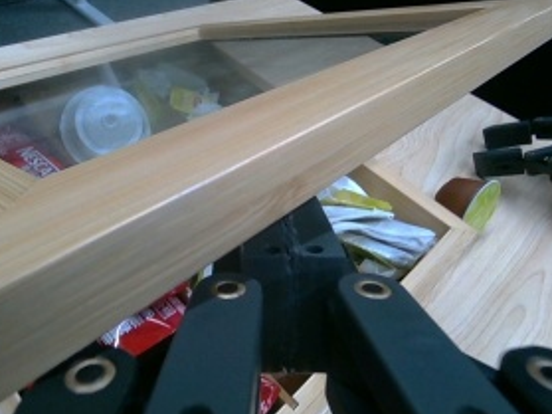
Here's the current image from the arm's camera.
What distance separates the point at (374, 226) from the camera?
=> 222 mm
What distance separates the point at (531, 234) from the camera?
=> 381 mm
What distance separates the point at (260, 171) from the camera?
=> 76 mm
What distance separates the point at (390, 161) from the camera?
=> 403 mm
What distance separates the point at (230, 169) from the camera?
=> 71 mm
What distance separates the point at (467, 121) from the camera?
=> 493 mm
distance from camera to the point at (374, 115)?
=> 98 mm
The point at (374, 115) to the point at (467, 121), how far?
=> 443 mm
